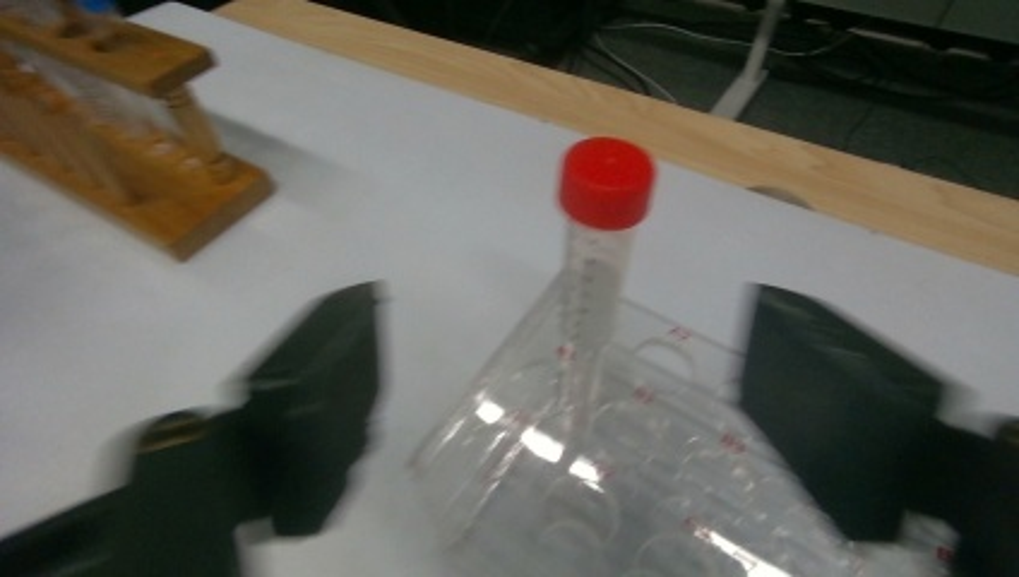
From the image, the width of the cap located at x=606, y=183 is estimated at 2 cm.
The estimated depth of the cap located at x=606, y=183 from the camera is 11 cm.
